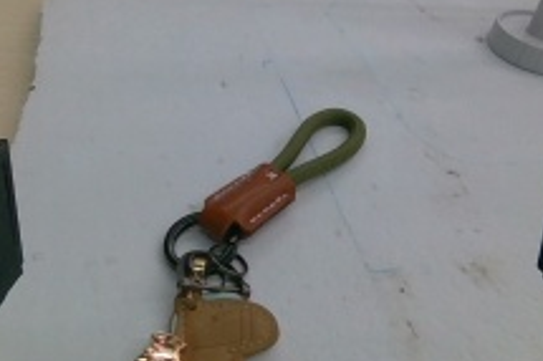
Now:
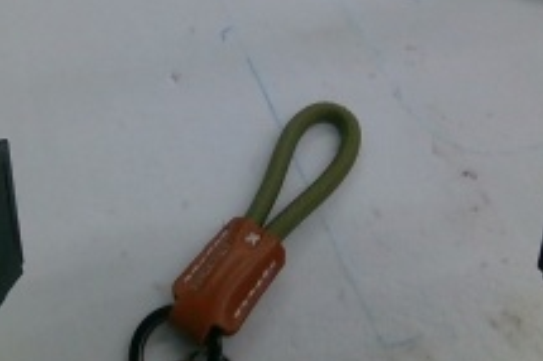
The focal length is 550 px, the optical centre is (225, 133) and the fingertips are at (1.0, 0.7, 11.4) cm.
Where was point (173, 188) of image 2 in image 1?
[212, 149]
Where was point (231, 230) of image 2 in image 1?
[255, 171]
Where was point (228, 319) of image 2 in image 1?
[245, 221]
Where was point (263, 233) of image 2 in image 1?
[281, 174]
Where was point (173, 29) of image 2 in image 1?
[225, 55]
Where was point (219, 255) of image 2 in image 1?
[244, 183]
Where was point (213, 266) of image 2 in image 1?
[238, 190]
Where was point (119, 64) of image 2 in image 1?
[182, 71]
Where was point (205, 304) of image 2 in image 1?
[228, 211]
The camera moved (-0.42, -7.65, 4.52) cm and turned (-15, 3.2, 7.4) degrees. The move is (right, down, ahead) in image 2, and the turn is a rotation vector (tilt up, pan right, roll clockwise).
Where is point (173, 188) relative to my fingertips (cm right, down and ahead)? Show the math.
Same point in image 1: (212, 149)
Lens distortion: small
Corrected for the turn = (212, 149) rotated by (15, -3.2, -7.4) degrees = (173, 7)
Parallax in y = 7 − 188 = -181 px
Pixels from centre = 7 − 133 = -126 px
Depth = (focal length × move down − pixels from centre × move ahead) / parallax = (550 × (-7.65) − (-126) × 4.52) / (-181) = (-4207.5 − (-569.52)) / (-181) = -3637.98 / (-181) = 20.1 cm
Right of the camera = (x − centre x) × depth / focal length = (173 − 225) × 20.1 / 550 = -1.9 cm
Down from the camera = (y − centre y) × depth / focal length = (188 − 133) × 20.1 / 550 = 2.0 cm
Offset = (right, down, depth) − fingertips = (-1.9, 2.0, 20.1) − (1.0, 0.7, 11.4) = (-2.9, 1.3, 8.7) cm
Would closing now pinch that exact spot? no
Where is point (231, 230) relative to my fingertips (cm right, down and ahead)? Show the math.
Same point in image 1: (255, 171)
Lens distortion: small
Corrected for the turn = (255, 171) rotated by (15, -3.2, -7.4) degrees = (220, 24)
Parallax in y = 24 − 230 = -206 px
Pixels from centre = 24 − 133 = -109 px
Depth = (focal length × move down − pixels from centre × move ahead) / parallax = (550 × (-7.65) − (-109) × 4.52) / (-206) = (-4207.5 − (-492.68)) / (-206) = -3714.82 / (-206) = 18.0 cm
Right of the camera = (x − centre x) × depth / focal length = (231 − 225) × 18.0 / 550 = 0.2 cm
Down from the camera = (y − centre y) × depth / focal length = (230 − 133) × 18.0 / 550 = 3.2 cm
Offset = (right, down, depth) − fingertips = (0.2, 3.2, 18.0) − (1.0, 0.7, 11.4) = (-0.8, 2.5, 6.6) cm
Would closing now pinch that exact spot? no
